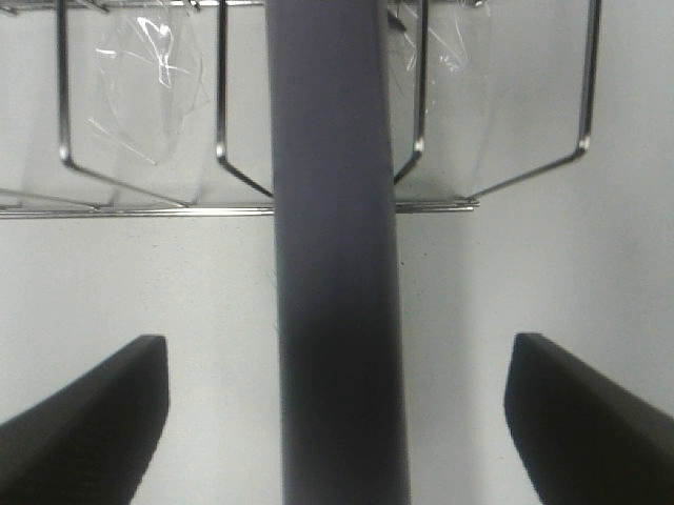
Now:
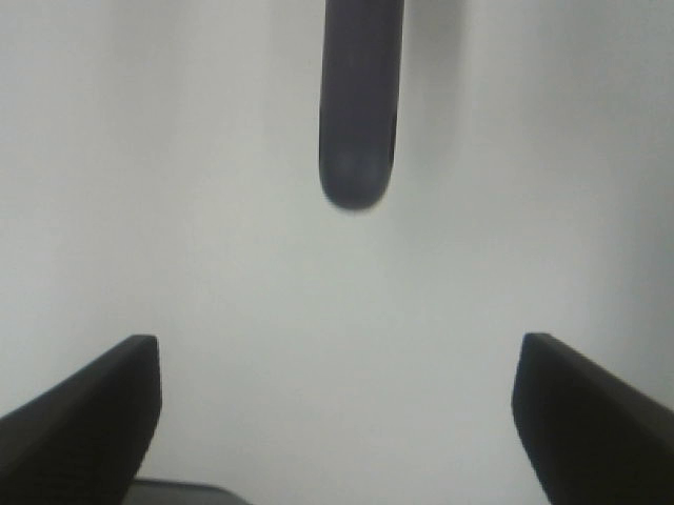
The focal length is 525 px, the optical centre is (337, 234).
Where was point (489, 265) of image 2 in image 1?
out of view
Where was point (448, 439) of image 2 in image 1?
out of view
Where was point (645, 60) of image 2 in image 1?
out of view
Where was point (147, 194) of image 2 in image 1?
out of view
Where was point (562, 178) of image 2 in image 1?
out of view
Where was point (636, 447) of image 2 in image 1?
on the gripper
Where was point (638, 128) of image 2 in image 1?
out of view
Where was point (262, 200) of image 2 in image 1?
out of view
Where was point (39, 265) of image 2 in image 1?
out of view
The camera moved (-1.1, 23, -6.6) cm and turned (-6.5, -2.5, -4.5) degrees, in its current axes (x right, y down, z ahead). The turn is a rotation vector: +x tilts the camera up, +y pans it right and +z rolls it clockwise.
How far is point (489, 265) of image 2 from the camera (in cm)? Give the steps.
Match in image 1: out of view, so can't triangulate
Depth by eye ~ 32.0 cm
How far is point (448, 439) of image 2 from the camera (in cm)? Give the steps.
Match in image 1: out of view, so can't triangulate
Depth by eye ~ 33.8 cm
